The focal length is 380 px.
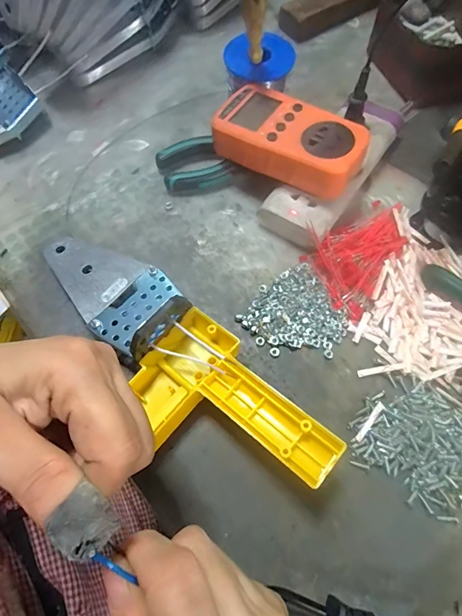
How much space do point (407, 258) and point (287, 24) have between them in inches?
12.89

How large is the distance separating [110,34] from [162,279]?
0.29 m

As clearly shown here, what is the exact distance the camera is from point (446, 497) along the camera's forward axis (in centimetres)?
25.5

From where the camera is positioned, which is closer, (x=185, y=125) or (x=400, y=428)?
(x=400, y=428)

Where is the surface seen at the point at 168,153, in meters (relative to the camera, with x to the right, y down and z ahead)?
(-0.061, -0.150, 0.367)

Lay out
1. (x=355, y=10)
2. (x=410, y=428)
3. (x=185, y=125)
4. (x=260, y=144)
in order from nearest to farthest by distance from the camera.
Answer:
(x=410, y=428) → (x=260, y=144) → (x=185, y=125) → (x=355, y=10)

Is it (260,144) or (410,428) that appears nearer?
(410,428)

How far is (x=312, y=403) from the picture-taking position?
285 mm

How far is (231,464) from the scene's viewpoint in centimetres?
26.6

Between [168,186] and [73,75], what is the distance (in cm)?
18.4

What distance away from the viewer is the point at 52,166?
1.236 feet

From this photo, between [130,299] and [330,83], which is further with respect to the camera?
[330,83]

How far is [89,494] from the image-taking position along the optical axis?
12.9cm

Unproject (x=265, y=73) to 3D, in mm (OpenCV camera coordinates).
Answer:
(31, -214, 349)

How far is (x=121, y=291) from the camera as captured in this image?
0.970 ft

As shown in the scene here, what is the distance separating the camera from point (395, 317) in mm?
309

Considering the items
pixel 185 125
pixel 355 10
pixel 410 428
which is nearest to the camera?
pixel 410 428

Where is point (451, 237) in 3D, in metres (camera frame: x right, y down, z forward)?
(0.197, -0.063, 0.343)

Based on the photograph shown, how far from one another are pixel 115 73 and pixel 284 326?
14.01 inches

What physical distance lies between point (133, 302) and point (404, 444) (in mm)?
223

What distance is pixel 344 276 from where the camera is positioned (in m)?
0.32

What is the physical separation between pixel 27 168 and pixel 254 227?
0.24 metres

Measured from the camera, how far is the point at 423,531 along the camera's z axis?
9.90 inches
